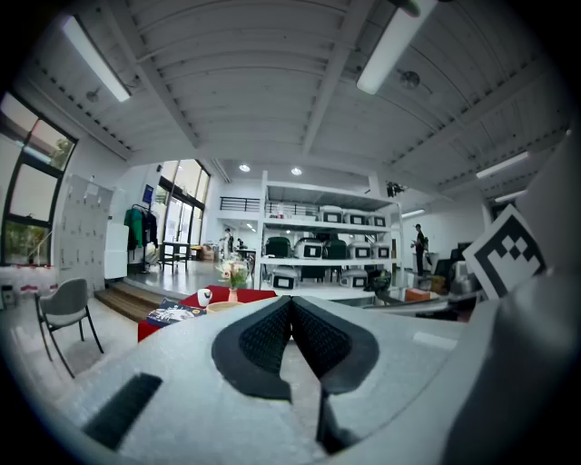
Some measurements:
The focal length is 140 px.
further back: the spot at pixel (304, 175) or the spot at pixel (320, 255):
the spot at pixel (304, 175)
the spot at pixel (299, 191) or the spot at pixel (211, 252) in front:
the spot at pixel (299, 191)
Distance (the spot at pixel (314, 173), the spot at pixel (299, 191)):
4.98 m
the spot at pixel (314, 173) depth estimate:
6.04 m
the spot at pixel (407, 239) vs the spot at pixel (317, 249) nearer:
the spot at pixel (317, 249)
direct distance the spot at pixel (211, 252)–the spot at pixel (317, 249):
5.58 m
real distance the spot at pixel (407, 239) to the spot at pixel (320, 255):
6.18 m
